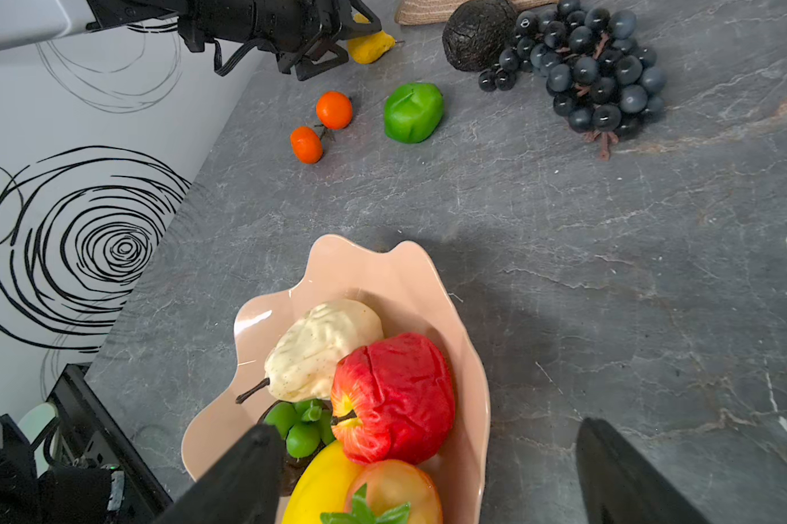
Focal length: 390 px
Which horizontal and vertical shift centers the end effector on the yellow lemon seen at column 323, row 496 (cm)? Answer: left: 5.6 / down: 13.7
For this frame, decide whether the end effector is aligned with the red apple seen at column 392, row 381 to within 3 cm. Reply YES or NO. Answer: NO.
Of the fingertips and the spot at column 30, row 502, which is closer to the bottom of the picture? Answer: The spot at column 30, row 502.
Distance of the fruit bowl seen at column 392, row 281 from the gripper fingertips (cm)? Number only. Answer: 20.2
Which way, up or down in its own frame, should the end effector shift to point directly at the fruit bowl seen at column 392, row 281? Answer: down
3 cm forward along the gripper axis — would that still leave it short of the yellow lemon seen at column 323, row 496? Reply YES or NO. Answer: YES.
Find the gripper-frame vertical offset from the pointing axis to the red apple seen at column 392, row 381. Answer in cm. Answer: down: 8.1
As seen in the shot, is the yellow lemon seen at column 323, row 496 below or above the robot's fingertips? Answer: Below.
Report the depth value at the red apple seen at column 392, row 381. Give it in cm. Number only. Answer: 21.0
